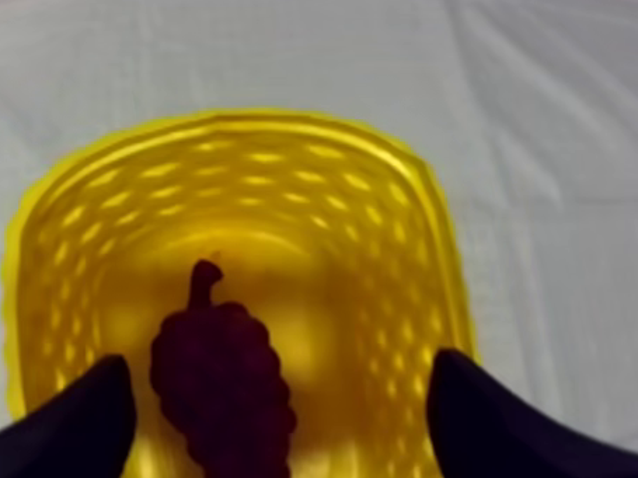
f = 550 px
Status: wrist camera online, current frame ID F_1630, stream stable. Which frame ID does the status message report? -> F_1630
What is the distance between the camera and the spot at pixel (370, 239)? (in inches) -> 10.8
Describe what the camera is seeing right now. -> A yellow container with a pattern of small openings or dimples on its sides sits on a pale, slightly wrinkled cloth. Inside it is a dark purple object shaped like a bunch of grapes with a stem. Two dark, blurry gripper fingers reach in from the lower corners.
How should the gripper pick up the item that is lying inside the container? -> Close gently around its bumpy body.
Of the two, the yellow basket at (41, 237) and the spot at pixel (347, 405), which is closest to the camera? -> yellow basket at (41, 237)
Camera distance of the spot at pixel (541, 203)? (in inches) -> 13.8
please estimate depth for the spot at pixel (69, 147)
(in inches) -> 12.0
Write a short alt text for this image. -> A gripper reaches over a bunch of dark purple grapes, possibly a toy, in a yellow basket.
